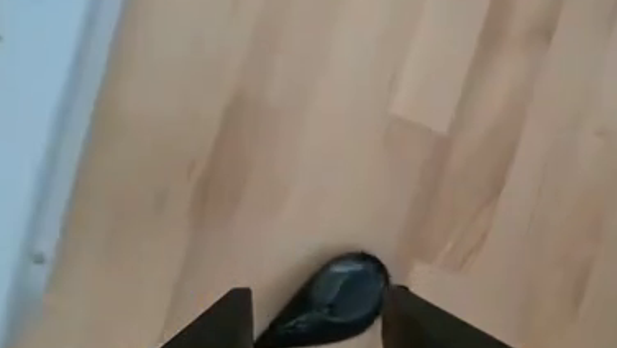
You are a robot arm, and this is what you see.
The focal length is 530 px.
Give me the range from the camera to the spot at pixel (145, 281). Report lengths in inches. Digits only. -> 11.0
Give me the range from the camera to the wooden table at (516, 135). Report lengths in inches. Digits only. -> 13.9
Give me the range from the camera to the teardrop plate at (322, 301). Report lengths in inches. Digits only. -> 11.7
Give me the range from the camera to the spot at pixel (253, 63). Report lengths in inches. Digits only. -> 11.7
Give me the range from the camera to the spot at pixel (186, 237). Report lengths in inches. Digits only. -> 11.2
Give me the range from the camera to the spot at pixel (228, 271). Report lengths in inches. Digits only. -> 11.6
